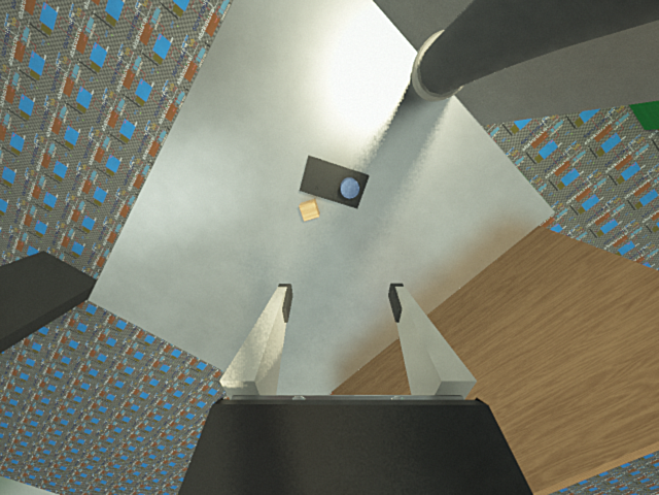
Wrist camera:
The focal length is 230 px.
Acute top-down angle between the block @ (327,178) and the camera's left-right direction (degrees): 17
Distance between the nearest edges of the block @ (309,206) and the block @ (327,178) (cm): 0.9
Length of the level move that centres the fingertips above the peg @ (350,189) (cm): 2.9
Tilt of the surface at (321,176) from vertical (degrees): 90
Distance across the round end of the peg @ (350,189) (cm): 3.2
